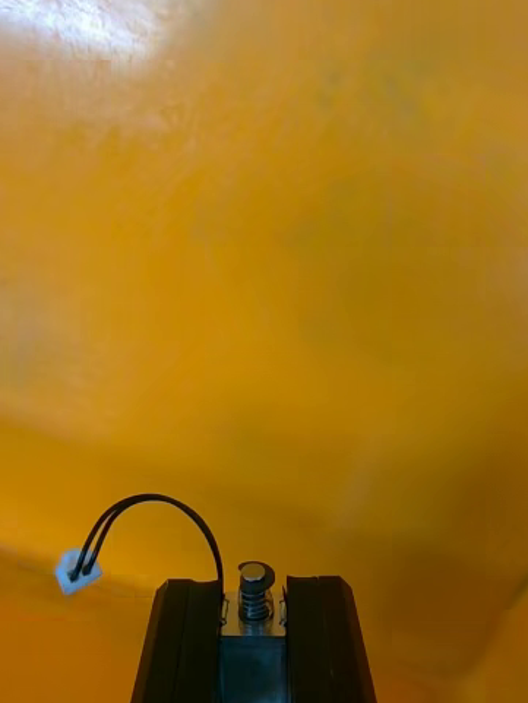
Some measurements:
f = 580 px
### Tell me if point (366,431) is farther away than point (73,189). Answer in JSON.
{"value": true}

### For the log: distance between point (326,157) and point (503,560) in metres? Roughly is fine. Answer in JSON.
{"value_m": 0.15}

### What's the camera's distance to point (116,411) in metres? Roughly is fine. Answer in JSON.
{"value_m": 0.18}

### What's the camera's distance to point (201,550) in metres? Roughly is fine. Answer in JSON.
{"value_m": 0.20}

